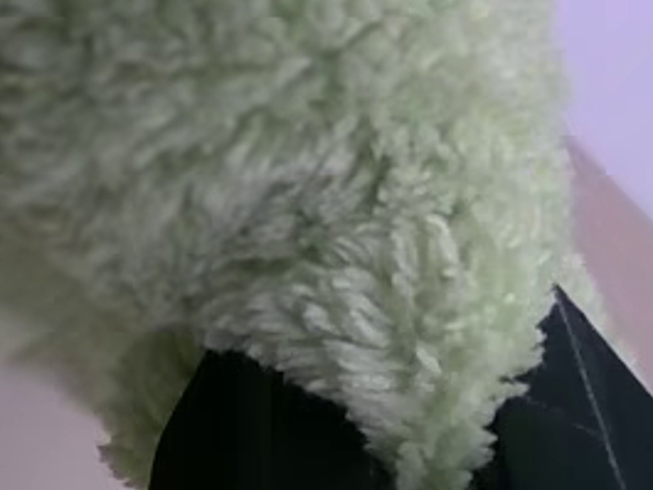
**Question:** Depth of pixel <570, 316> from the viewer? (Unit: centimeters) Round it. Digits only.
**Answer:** 7

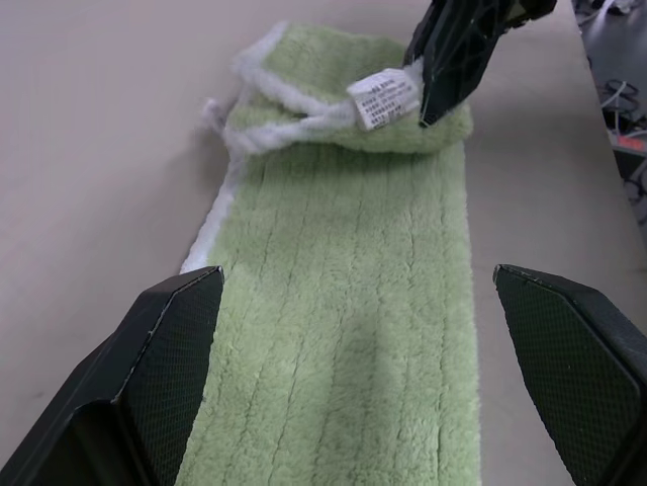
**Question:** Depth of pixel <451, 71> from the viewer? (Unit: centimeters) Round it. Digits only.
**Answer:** 16

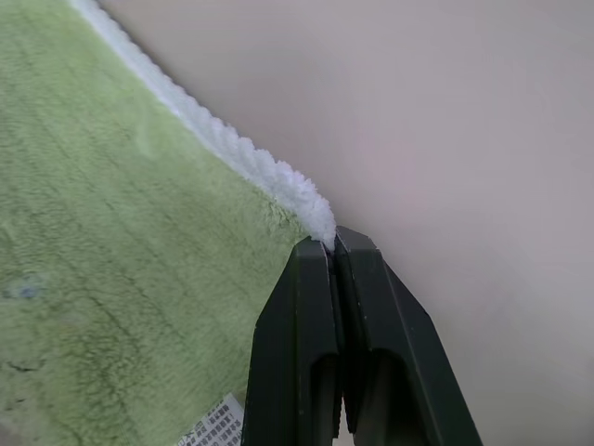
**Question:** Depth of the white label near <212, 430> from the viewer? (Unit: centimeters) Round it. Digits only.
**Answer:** 9

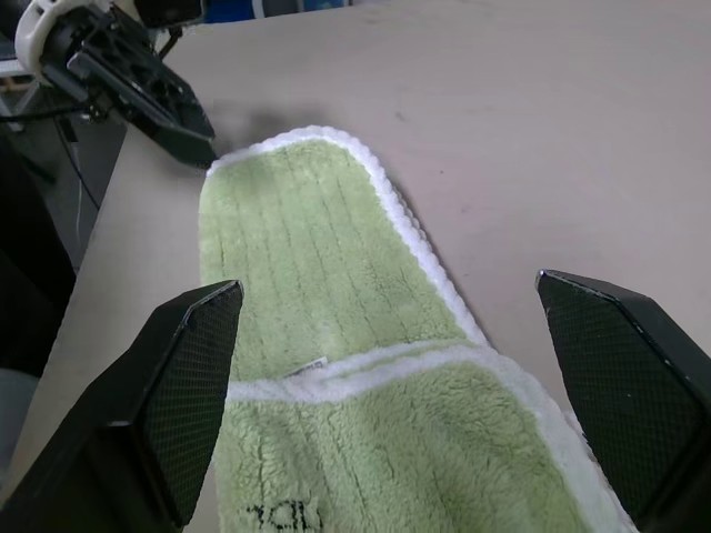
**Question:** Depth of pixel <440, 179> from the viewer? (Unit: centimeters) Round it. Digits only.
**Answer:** 27

